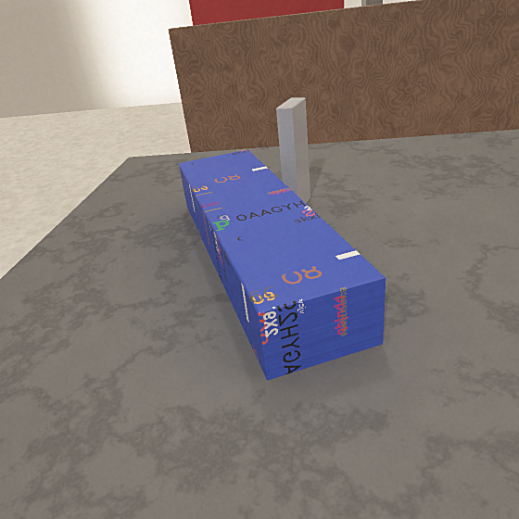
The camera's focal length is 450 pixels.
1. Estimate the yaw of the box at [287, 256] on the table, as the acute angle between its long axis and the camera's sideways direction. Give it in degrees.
72 deg
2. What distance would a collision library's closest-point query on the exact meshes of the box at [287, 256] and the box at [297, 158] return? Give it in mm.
10 mm
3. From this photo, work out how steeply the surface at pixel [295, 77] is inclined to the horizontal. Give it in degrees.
90 deg
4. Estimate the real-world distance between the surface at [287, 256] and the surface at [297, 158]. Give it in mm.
130 mm
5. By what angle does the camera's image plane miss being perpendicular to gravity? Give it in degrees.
59 deg
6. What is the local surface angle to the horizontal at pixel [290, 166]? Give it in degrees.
90 deg
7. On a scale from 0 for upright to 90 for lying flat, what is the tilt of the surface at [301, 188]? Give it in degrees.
0 deg
